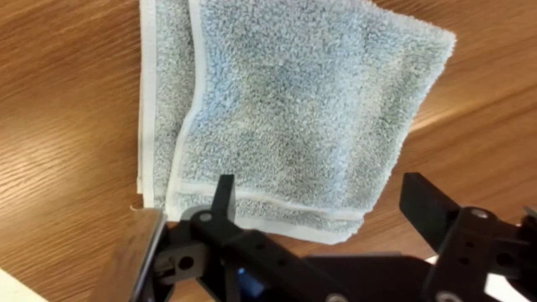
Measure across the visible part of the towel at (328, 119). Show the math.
True span ≈ 15.0 cm
Opposite edges: (191, 103), (408, 129)
Apparent span = √((408 − 191)² + (129 − 103)²) = 219 px
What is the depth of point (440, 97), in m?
0.230
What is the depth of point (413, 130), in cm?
23.8
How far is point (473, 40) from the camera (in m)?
0.211
